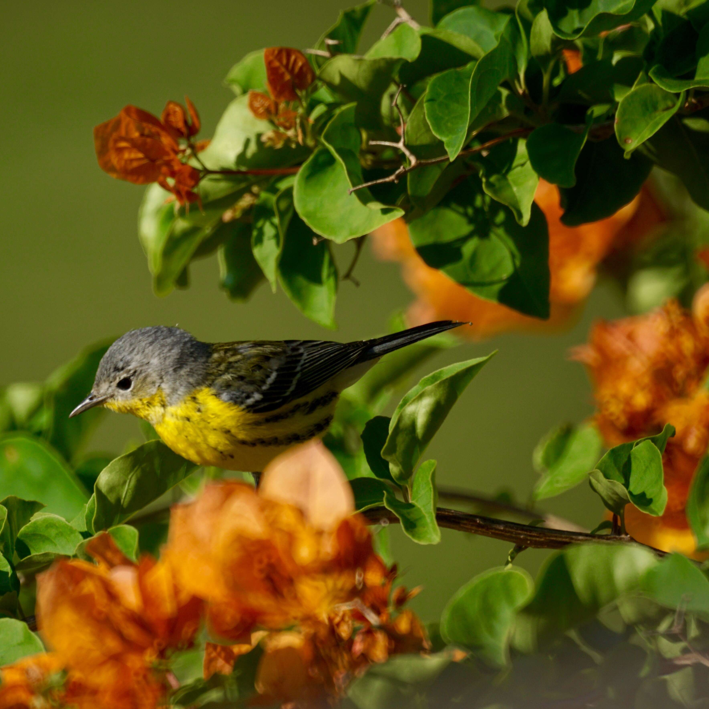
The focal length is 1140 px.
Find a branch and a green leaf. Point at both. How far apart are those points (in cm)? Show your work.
Branch: pixel (509, 529), depth ≈ 31.6 cm
Green leaf: pixel (487, 248), depth ≈ 37.3 cm
Difference in the image plane ≈ 8.4 cm
Depth difference = 37.3 - 31.6 = 5.7 cm
Straight-line distance = √(difference in the image plane² + depth difference²) = √(8.4² + 5.7²) = 10.2 cm
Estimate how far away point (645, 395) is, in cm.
37.8
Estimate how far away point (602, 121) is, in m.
0.353
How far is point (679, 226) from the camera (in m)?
0.457
